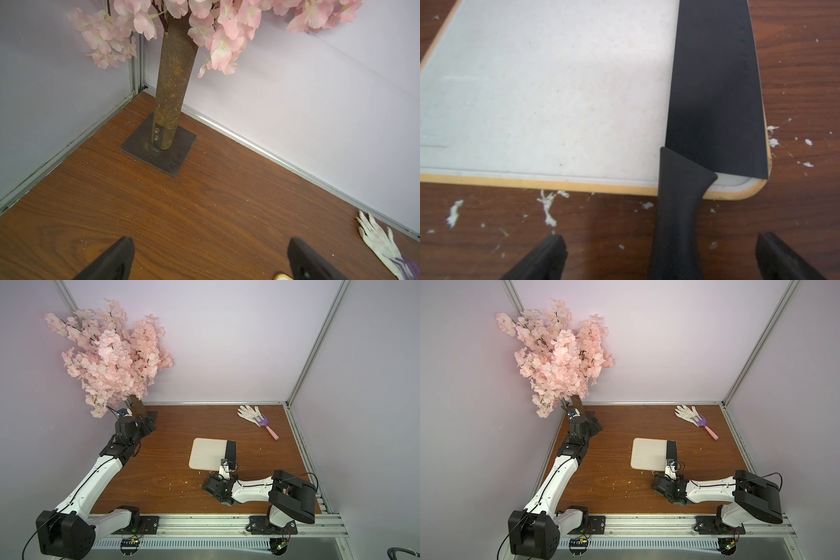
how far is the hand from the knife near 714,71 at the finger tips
11.7cm
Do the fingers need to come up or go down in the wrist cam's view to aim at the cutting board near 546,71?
up
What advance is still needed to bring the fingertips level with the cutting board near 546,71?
9.5cm
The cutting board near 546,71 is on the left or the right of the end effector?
left
